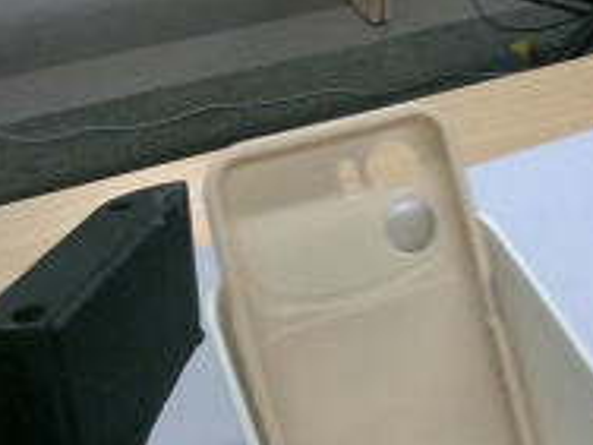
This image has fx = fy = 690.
From the camera's viewpoint, the farther of the surface at x=575, y=153 and the surface at x=36, y=99 is the surface at x=36, y=99.
From the camera's viewpoint, the farther of the surface at x=20, y=118 and the surface at x=553, y=181 is the surface at x=20, y=118.
From the camera's viewpoint, the farther of the surface at x=522, y=231 and the surface at x=591, y=329 is the surface at x=522, y=231.
The distance between the lens and the surface at x=534, y=263 is 12.8 in.
A string stretched from the surface at x=553, y=181 to the surface at x=522, y=231 would measure 1.6 in.
